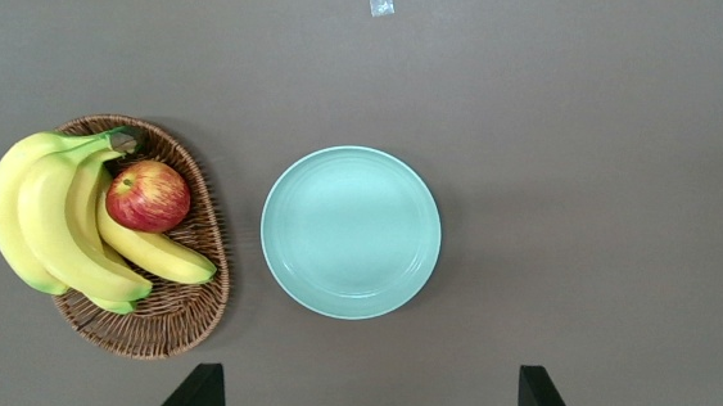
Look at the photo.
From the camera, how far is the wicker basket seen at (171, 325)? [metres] The depth is 0.581 metres.
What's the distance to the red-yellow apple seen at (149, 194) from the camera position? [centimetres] Its depth is about 49.3 centimetres.
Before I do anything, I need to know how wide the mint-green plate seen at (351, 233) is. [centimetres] 20.0 centimetres
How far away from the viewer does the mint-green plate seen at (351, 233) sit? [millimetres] It's 566 millimetres away.
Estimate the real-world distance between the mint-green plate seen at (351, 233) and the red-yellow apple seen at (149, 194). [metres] Looks like 0.211 metres.
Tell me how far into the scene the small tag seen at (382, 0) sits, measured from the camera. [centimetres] 52.2 centimetres or so.
